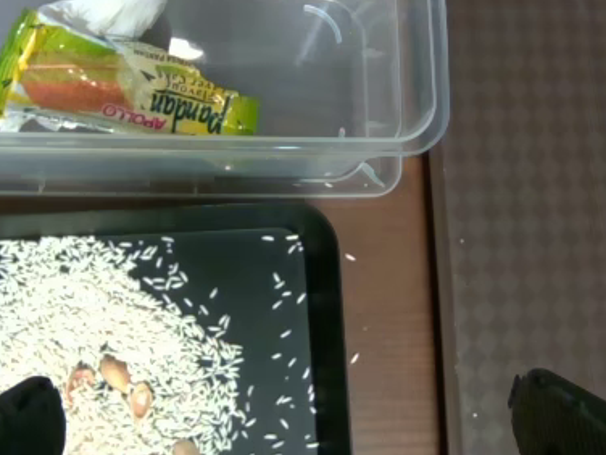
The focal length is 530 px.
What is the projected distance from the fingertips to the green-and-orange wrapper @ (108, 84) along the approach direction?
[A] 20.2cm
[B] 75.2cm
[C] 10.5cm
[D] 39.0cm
[A] 20.2cm
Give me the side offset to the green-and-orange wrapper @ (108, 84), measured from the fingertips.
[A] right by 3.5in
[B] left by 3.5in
[B] left by 3.5in
